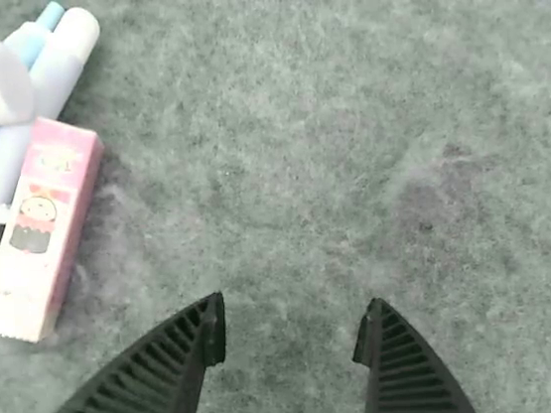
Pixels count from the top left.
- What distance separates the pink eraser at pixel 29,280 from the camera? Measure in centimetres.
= 11.8
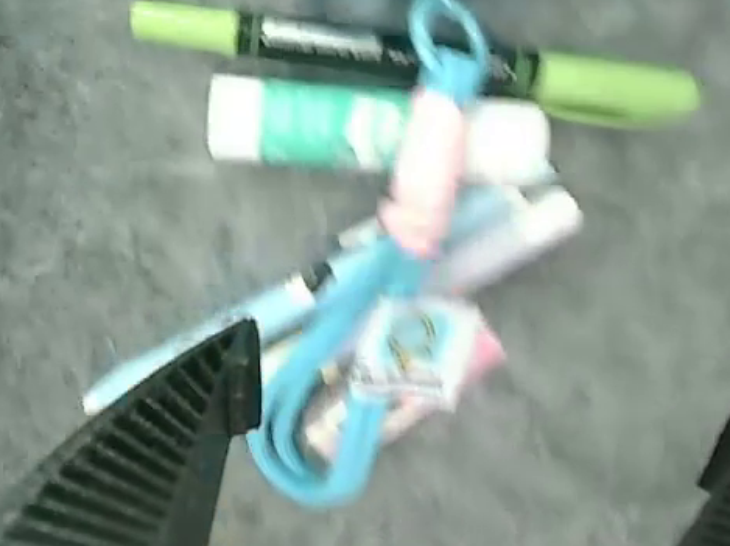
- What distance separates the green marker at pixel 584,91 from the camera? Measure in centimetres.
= 17.8
